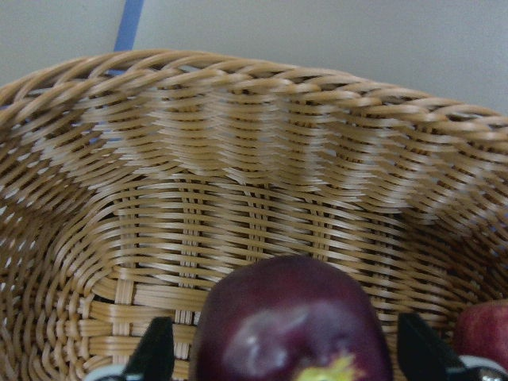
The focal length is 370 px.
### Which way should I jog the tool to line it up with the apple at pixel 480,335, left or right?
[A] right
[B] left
A

